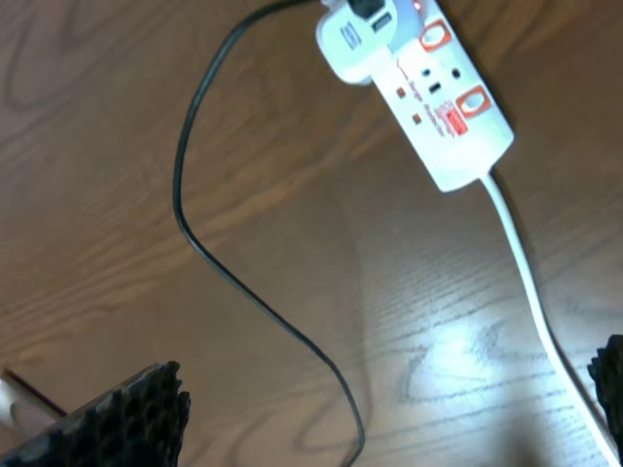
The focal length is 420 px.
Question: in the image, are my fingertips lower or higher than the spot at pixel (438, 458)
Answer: higher

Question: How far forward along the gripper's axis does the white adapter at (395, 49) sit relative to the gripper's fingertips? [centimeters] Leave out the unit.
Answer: 23

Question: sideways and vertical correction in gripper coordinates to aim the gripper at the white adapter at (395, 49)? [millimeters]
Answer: right by 14, up by 65

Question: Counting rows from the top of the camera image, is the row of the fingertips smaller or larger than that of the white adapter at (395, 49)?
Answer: larger

